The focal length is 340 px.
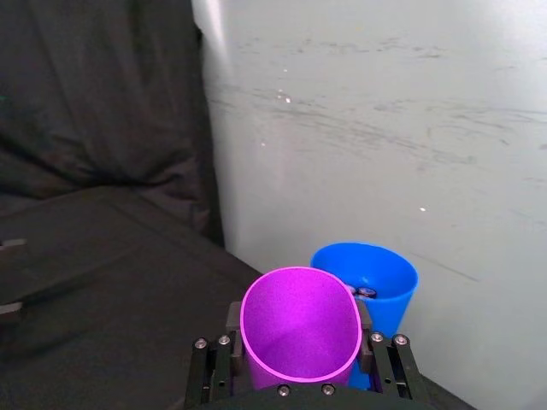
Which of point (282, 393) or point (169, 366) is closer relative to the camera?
point (282, 393)

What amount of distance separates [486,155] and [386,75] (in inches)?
7.55

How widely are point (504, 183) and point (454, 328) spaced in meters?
0.282

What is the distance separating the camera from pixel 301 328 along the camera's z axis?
171 millimetres

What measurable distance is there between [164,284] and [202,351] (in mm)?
352

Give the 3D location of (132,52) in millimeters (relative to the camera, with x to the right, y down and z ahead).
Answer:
(-276, -300, 654)

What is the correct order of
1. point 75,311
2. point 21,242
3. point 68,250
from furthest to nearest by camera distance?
point 68,250, point 75,311, point 21,242

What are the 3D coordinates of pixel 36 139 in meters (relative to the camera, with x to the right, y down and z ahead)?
(-0.457, -0.127, 0.643)

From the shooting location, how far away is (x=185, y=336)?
38.2 centimetres

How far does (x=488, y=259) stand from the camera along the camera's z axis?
1.662ft

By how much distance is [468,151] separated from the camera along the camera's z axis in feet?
1.571

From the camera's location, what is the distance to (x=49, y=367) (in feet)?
1.139

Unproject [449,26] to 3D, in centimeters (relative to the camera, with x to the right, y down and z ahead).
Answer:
(23.5, -23.9, 44.6)

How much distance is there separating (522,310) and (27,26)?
3.020 ft

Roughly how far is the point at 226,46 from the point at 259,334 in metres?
0.781

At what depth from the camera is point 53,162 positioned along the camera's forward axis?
2.230ft

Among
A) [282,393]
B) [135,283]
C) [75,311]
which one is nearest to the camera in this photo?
[282,393]

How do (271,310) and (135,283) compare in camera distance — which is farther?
(135,283)

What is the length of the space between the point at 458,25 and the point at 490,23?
0.037 metres

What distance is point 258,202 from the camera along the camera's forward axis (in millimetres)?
909

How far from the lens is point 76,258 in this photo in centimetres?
52.2

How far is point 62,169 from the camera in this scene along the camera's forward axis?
0.696 meters

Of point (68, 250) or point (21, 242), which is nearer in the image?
point (21, 242)
